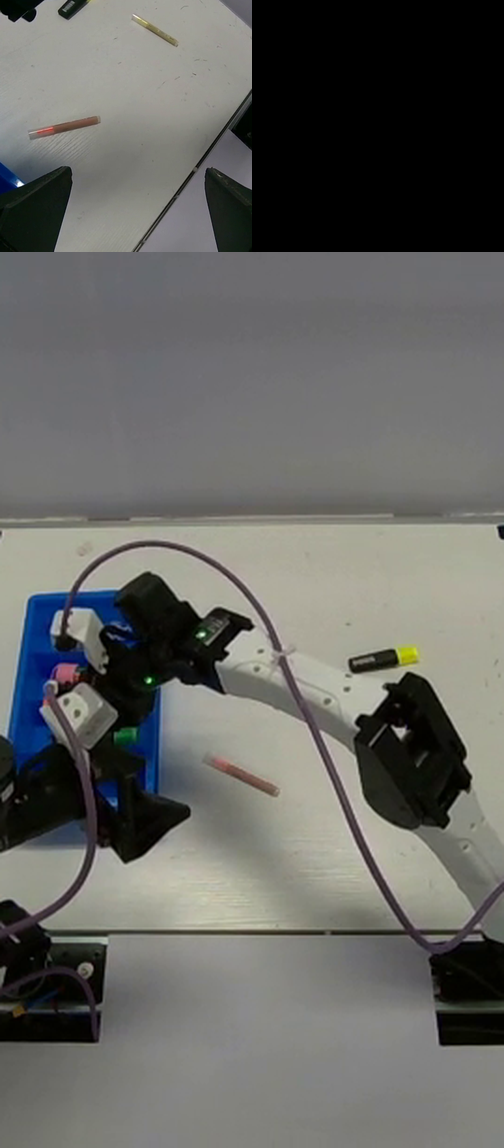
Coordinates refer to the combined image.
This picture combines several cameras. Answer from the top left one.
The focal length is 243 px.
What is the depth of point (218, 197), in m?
0.121
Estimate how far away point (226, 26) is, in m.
0.628
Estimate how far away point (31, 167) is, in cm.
37.1
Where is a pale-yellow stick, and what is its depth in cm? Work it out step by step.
Position in the image: (154, 29)
Opposite edges: (132, 16), (177, 44)
Span in pixels = √((177 - 132)² + (44 - 16)²) = 53 px
Real span ≈ 11.9 cm
Depth = focal length × real span / span in pixels = 243 × 11.9 / 53 = 54.6 cm
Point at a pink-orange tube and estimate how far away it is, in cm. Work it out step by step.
Position in the image: (64, 126)
Opposite edges: (29, 135), (100, 119)
Span in pixels = √((100 - 29)² + (135 - 119)²) = 73 px
Real span ≈ 11.9 cm
Depth = focal length × real span / span in pixels = 243 × 11.9 / 73 = 39.6 cm
